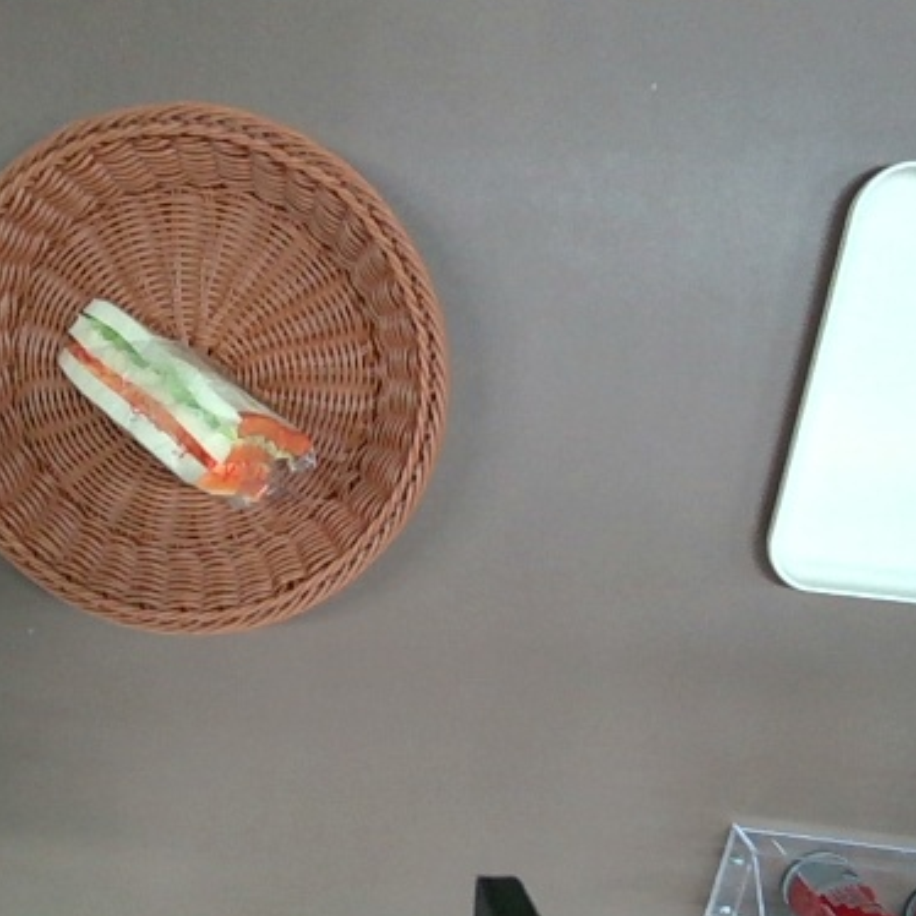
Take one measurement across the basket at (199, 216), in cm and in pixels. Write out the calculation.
True span ~ 29.1 cm
Edges: (184, 104), (184, 630)
Apparent span = 630 - 104 = 526 px
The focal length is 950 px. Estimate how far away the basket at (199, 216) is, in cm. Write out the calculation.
Distance = focal length * true span / apparent span = 950 * 29.1 / 526 = 52.6 cm
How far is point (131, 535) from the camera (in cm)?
59.1
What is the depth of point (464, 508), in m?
0.605
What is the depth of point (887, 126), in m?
0.552
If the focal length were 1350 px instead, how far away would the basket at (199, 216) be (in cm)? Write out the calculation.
Distance = focal length * true span / apparent span = 1350 * 29.1 / 526 = 74.7 cm
